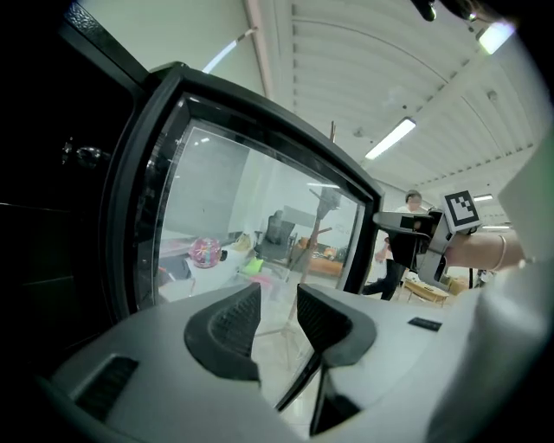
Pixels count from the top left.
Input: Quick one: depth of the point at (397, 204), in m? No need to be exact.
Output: 3.02 m
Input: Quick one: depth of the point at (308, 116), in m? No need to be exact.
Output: 2.02 m
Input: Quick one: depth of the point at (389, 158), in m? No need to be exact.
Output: 2.28 m
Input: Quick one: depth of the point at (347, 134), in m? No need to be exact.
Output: 2.14 m
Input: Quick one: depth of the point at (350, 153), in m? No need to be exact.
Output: 2.71 m
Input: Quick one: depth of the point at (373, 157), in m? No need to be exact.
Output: 2.04 m
